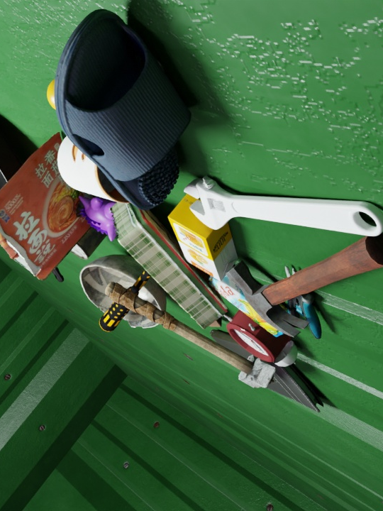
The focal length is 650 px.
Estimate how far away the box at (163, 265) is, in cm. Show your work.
Endpoints: (113, 204), (220, 324)
Actual size ~ 22.8 cm
Size in pixels = sqrt((220 - 113)**2 + (324 - 204)**2) = 161 px
Depth = focal length * actual size / size in pixels = 650 * 22.8 / 161 = 92.0 cm
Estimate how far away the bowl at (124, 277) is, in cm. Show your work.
Endpoints: (92, 261), (156, 324)
Actual size ~ 17.2 cm
Size in pixels = sqrt((156 - 92)**2 + (324 - 261)**2) = 90 px
Depth = focal length * actual size / size in pixels = 650 * 17.2 / 90 = 124.2 cm
